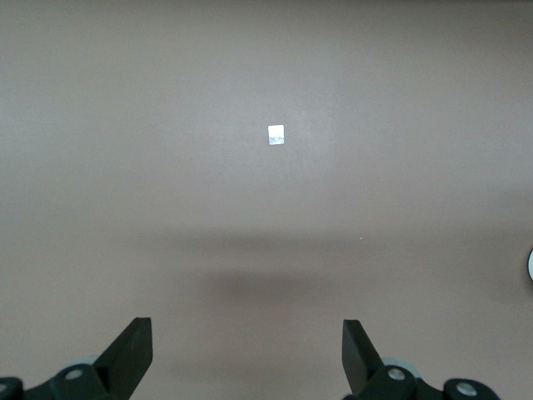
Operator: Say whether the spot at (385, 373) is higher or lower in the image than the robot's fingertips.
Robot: lower
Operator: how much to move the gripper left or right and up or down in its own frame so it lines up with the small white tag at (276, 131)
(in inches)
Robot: 0.9 inches right and 5.8 inches up
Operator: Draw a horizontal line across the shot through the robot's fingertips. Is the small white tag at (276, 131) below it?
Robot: no
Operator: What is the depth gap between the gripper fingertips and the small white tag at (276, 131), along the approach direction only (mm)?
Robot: roughly 375 millimeters
